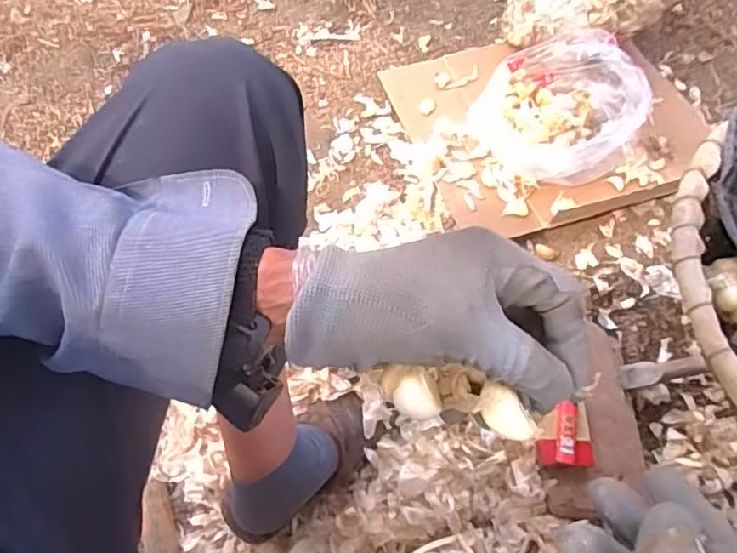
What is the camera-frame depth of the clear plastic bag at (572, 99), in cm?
97.0
